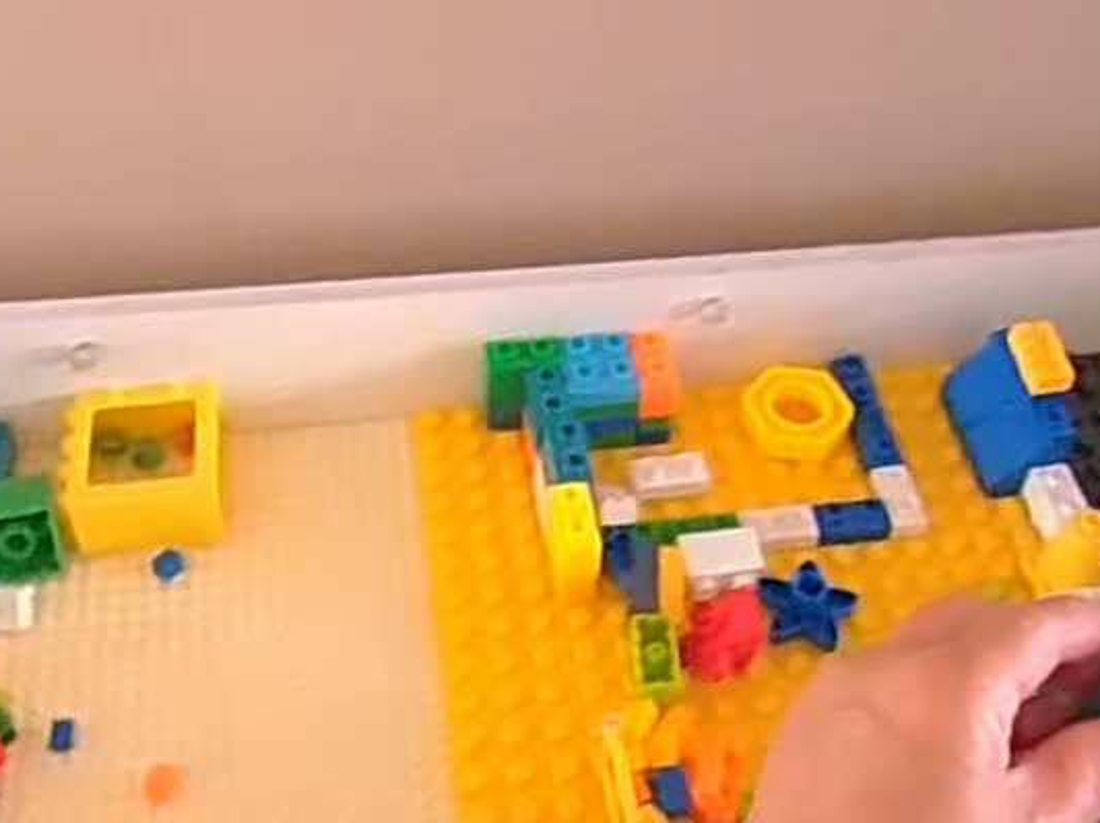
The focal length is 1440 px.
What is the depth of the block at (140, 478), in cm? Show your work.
Opposite edges: (142, 385), (140, 550)
Real span ≈ 6.8 cm
Apparent span = √((142 - 140)² + (550 - 385)²) = 165 px
Depth = focal length × real span / apparent span = 1440 × 6.8 / 165 = 59.3 cm
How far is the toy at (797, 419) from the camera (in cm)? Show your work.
Opposite edges: (740, 412), (855, 412)
Real span ≈ 5.1 cm
Apparent span = 855 - 740 = 115 px
Depth = focal length × real span / apparent span = 1440 × 5.1 / 115 = 63.9 cm
